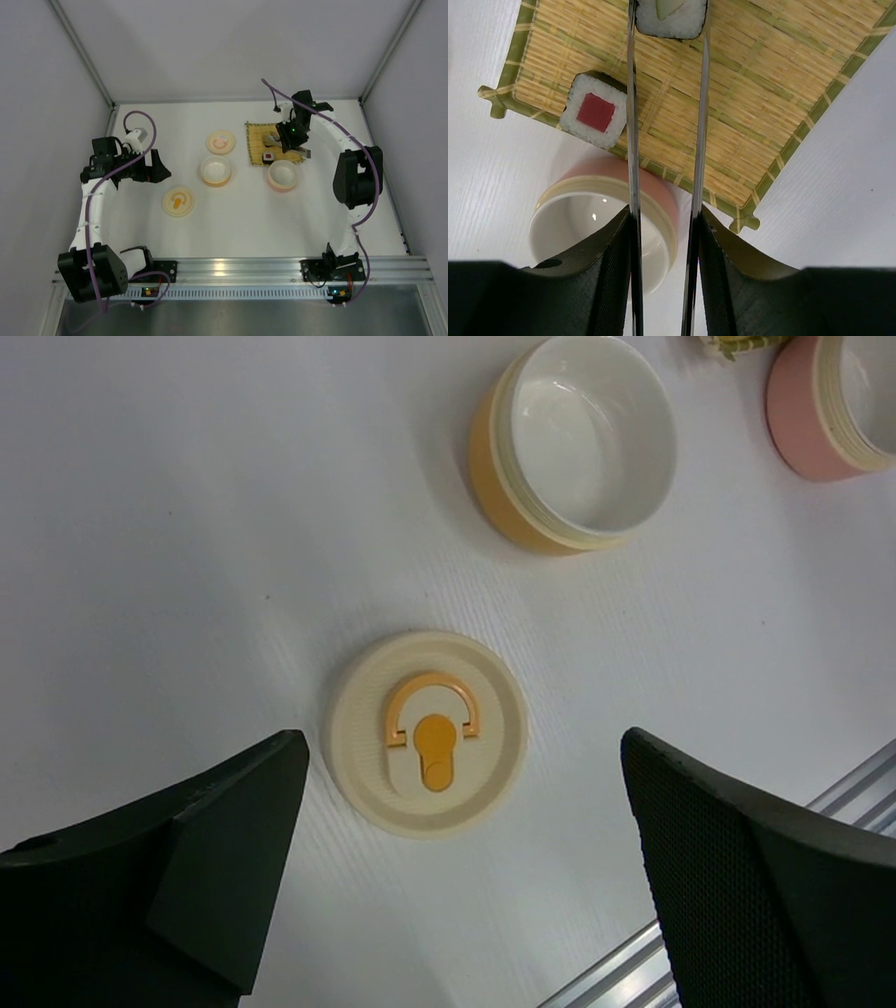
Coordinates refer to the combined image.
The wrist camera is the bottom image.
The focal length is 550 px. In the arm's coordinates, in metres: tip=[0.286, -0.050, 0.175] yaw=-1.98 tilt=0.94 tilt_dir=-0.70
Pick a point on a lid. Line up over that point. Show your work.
Lid: at (427, 751)
Spot straight below the gripper: (360, 713)
Offset right in the image ~ 0.036 m
Offset up in the image ~ -0.021 m
Image right, in the arm's axes = (cos(yaw), sin(yaw)) = (cos(-1.98), sin(-1.98)) = (-0.398, -0.917)
Image up, in the arm's axes = (-sin(yaw), cos(yaw)) = (0.917, -0.398)
Move = offset right * image right + offset up * image up = 0.036 * (-0.398, -0.917) + (-0.021) * (0.917, -0.398) = (-0.034, -0.025) m
Target = tip + move = (0.286, -0.050) + (-0.034, -0.025) = (0.252, -0.075) m
Length of the move = sqrt((-0.034)**2 + (-0.025)**2) = 0.042 m
Lined up already (within 0.02 m)? 0.042 >= 0.02, so no
